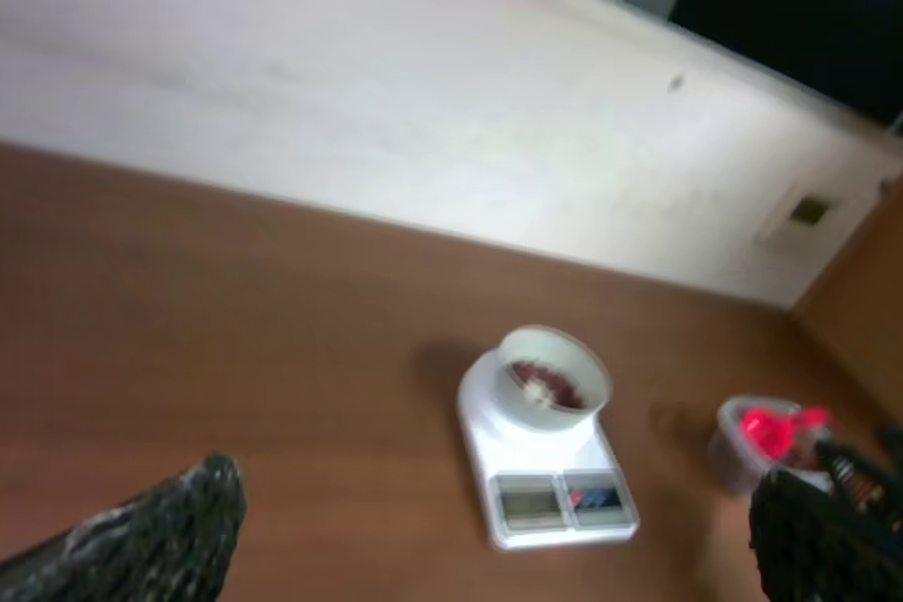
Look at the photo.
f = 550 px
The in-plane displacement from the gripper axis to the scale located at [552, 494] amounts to 4.2cm to the right and 31.4cm down.
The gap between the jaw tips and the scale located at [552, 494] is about 44.1cm.
